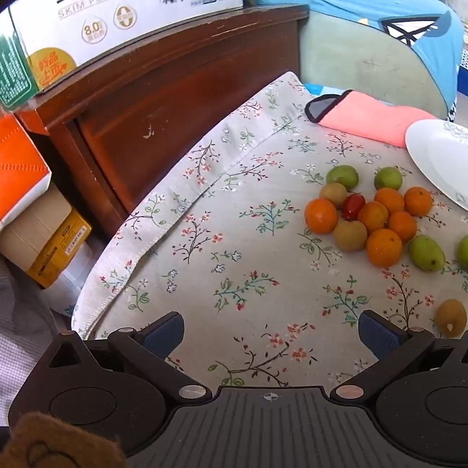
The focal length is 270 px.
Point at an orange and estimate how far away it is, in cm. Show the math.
Pixel: (384, 244)
Edge pixels: (383, 267), (384, 228)
Size in pixels = √((384 − 383)² + (267 − 228)²) = 39 px
Real size ≈ 3.3 cm
Depth = focal length × real size / size in pixels = 270 × 3.3 / 39 = 22.8 cm
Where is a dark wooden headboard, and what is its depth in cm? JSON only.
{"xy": [126, 116], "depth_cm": 21.6}
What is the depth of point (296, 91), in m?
0.420
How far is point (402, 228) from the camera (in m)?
0.223
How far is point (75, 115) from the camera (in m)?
0.157
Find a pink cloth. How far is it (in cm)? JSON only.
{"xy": [358, 114], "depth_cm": 33.6}
